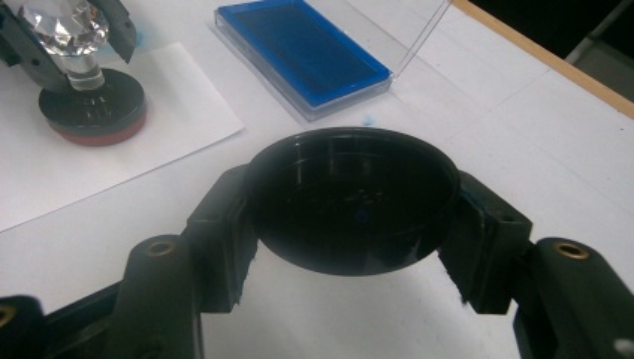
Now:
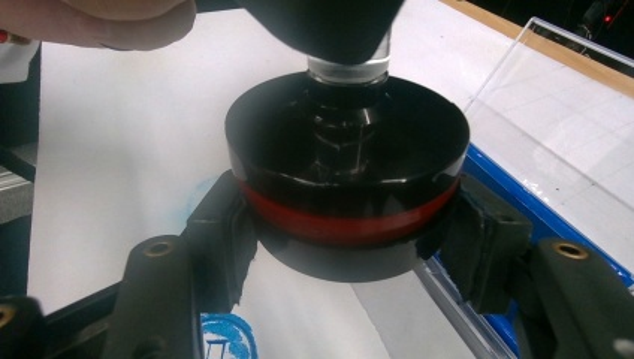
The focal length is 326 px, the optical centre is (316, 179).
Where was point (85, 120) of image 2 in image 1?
out of view
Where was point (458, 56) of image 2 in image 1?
out of view
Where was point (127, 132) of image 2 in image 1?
out of view
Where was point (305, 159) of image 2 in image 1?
moved
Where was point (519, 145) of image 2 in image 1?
[349, 16]
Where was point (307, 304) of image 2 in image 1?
[175, 91]
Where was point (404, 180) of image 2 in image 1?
moved
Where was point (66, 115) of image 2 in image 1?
out of view
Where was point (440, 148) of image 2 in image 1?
moved
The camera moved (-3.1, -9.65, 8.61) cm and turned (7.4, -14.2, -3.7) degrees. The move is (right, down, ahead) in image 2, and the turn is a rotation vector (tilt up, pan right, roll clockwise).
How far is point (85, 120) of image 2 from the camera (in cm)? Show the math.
Same point in image 1: out of view, so can't triangulate
Estimated depth ≈ 24.9 cm
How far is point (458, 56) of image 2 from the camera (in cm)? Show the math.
Same point in image 1: out of view, so can't triangulate
Estimated depth ≈ 35.8 cm
